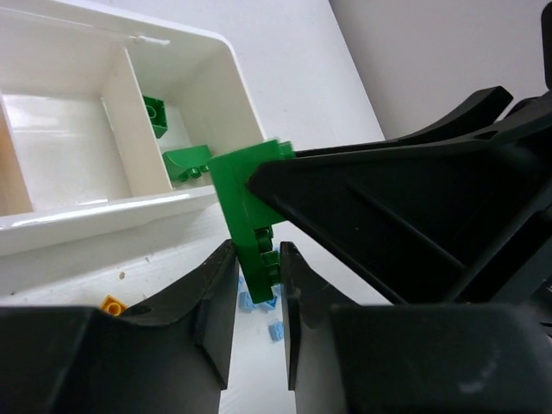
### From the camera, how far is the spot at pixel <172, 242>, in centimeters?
About 30.7 cm

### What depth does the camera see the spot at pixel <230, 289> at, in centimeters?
About 12.5 cm

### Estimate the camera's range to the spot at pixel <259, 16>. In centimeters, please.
About 52.0 cm

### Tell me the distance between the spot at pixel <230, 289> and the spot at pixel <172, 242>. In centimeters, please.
About 19.8 cm

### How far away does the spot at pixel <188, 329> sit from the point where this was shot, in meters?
About 0.066 m

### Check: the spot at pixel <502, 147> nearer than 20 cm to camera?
Yes

